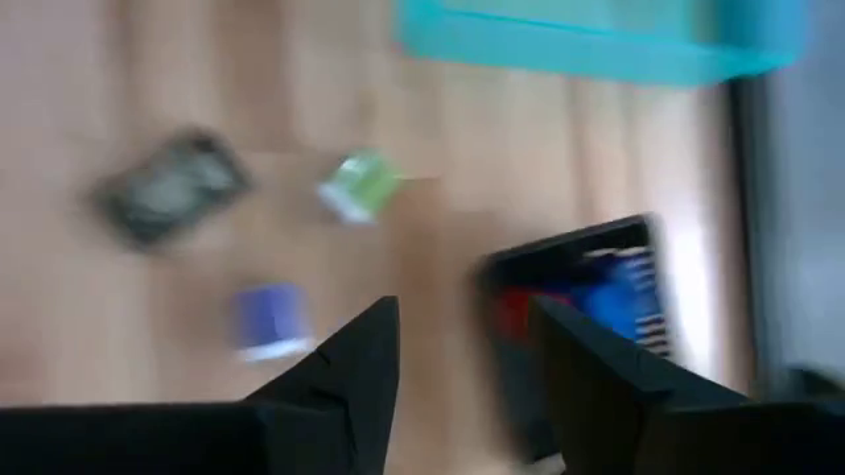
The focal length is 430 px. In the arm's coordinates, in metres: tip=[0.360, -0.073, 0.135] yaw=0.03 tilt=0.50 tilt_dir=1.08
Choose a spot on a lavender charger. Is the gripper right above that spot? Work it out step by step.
Lavender charger: pixel (271, 321)
Spot straight below the gripper: (383, 284)
Gap right in the picture ≈ -0.059 m
Gap up in the picture ≈ -0.016 m
Picture right, in the arm's axes = (cos(yaw), sin(yaw)) = (cos(0.03), sin(0.03)) = (1.000, 0.030)
Picture up, in the arm's axes = (-sin(yaw), cos(yaw)) = (-0.030, 1.000)
Move = gap right · picture right + gap up · picture up = -0.059 · (1.000, 0.030) + (-0.016) · (-0.030, 1.000) = (-0.059, -0.018) m
New position = tip + move = (0.360, -0.073) + (-0.059, -0.018) = (0.301, -0.091) m
Length of the move = √((-0.059)² + (-0.018)²) = 0.062 m
Lined up (within 0.02 m)? 0.062 ≥ 0.02, so no
